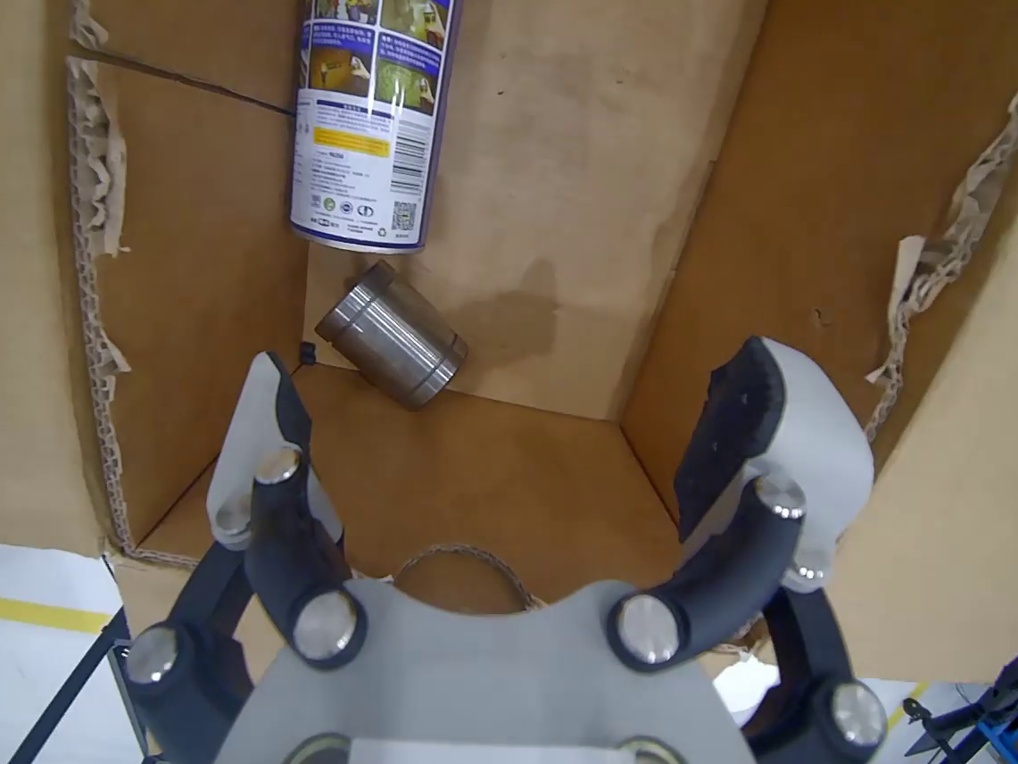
From this photo, how wide is the short metal cylinder at pixel x=393, y=347?
A. 35mm
B. 69mm
-> B
Camera-to-short metal cylinder at pixel x=393, y=347 range?
A. 217mm
B. 105mm
-> A
Where along the depth axis is the white-and-blue spray can at pixel x=369, y=75, counting from the camera?
A. 160mm
B. 109mm
-> A
